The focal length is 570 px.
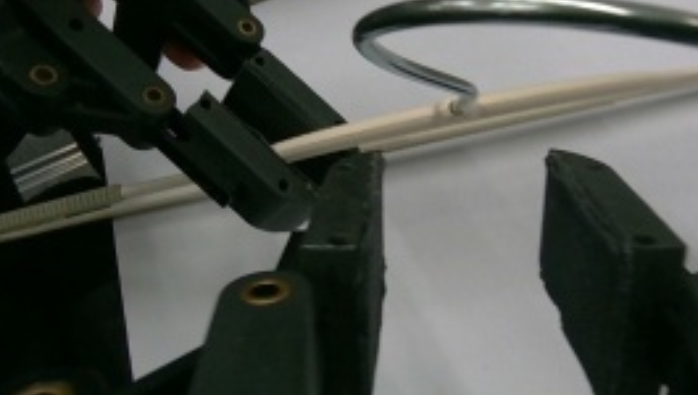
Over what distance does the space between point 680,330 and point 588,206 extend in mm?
22

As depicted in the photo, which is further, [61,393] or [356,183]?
[356,183]

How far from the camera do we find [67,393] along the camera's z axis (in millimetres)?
66

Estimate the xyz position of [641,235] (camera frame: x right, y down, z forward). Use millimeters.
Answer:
(39, 5, 73)

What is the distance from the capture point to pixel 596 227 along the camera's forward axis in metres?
0.080

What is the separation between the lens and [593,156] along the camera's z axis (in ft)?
0.733

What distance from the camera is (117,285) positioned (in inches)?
10.07

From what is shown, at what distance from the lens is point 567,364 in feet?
0.574

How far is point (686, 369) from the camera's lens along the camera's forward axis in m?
0.068

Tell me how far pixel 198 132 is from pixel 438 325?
102 millimetres

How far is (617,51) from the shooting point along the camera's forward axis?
0.259 metres

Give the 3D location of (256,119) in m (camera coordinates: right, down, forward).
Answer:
(-0.026, -0.023, 0.170)

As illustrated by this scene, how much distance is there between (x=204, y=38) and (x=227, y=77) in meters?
0.013

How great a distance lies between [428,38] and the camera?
301 mm

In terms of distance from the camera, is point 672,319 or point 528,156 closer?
point 672,319

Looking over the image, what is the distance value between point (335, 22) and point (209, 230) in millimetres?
150

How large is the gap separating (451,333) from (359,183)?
0.112m

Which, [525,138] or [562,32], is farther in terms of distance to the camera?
[562,32]

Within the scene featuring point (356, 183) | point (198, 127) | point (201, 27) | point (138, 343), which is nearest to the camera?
point (356, 183)

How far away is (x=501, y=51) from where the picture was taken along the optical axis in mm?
279

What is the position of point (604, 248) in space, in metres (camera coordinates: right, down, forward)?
(0.036, 0.007, 0.077)

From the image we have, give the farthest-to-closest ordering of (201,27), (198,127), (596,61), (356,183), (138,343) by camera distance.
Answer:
(596,61) → (138,343) → (201,27) → (198,127) → (356,183)

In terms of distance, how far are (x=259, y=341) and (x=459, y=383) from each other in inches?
5.10
